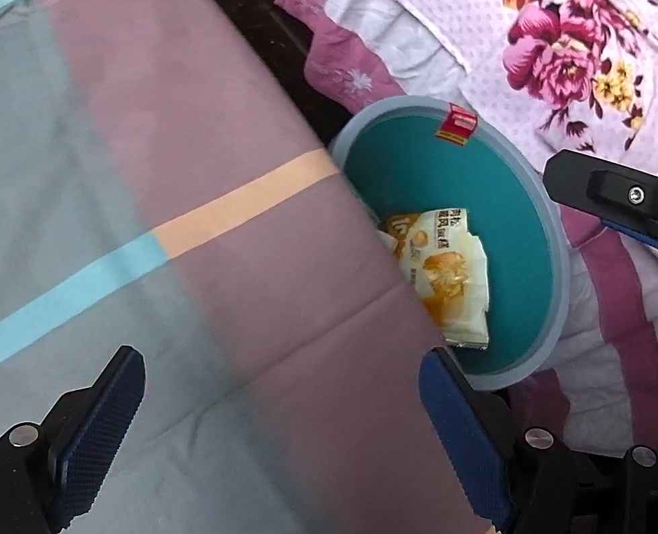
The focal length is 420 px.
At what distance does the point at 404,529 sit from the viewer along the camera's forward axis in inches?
6.07

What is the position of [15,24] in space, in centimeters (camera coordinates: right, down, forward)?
(-17.9, -14.2, 15.9)

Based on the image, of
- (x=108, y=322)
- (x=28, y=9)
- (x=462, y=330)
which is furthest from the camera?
(x=462, y=330)

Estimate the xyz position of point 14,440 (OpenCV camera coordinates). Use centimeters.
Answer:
(-6.2, 3.7, 6.1)

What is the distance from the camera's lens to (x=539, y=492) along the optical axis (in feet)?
0.198

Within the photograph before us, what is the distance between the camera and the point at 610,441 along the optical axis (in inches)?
16.44

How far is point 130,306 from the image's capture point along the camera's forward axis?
0.145 meters

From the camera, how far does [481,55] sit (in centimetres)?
38.5

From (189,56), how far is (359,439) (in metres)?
0.203

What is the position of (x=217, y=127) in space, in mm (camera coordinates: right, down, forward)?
(-52, -66, 182)

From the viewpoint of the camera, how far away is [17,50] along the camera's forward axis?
0.510ft

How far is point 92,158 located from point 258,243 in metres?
0.084

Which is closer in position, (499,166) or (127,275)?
(127,275)

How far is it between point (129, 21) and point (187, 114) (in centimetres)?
8.1

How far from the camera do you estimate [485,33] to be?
1.212 feet

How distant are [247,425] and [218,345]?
0.033 metres

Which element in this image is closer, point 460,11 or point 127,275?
point 127,275

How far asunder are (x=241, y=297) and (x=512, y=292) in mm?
297

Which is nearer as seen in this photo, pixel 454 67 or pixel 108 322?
pixel 108 322

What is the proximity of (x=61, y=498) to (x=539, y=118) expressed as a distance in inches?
18.25

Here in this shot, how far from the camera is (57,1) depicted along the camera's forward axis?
17.3cm

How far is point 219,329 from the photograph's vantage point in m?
0.155

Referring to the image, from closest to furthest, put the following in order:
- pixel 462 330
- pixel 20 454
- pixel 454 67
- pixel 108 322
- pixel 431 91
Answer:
pixel 20 454 → pixel 108 322 → pixel 462 330 → pixel 454 67 → pixel 431 91
